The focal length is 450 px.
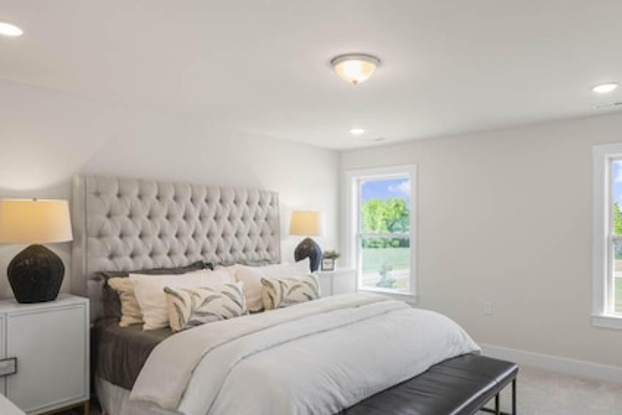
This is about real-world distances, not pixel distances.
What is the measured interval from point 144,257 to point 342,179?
2.82 m

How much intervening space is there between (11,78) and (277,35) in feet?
6.58

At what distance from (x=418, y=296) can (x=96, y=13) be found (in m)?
4.01

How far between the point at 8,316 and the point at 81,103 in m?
1.65

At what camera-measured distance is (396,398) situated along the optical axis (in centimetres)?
222

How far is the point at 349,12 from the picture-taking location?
213 centimetres

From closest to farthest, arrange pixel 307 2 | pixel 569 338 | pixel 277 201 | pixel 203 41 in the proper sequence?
pixel 307 2 < pixel 203 41 < pixel 569 338 < pixel 277 201

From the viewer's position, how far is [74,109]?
3.53 m

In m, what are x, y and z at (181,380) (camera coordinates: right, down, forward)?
(-0.66, 0.90, 2.30)

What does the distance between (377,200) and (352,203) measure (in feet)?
1.07

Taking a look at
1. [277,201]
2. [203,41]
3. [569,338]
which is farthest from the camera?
[277,201]

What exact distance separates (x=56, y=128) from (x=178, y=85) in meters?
0.98

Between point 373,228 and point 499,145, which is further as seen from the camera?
point 373,228

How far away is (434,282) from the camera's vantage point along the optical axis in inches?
189

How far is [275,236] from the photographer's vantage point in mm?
4757

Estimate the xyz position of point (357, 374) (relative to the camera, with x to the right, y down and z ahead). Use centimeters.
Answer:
(24, 86, 223)

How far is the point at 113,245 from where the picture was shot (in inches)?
138

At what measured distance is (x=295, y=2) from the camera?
2.05 meters

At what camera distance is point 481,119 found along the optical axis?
13.2ft

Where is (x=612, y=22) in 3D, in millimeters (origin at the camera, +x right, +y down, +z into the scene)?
(1484, -905, 2140)

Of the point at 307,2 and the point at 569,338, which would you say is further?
the point at 569,338

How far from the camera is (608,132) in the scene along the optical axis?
3734mm

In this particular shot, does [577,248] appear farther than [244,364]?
Yes
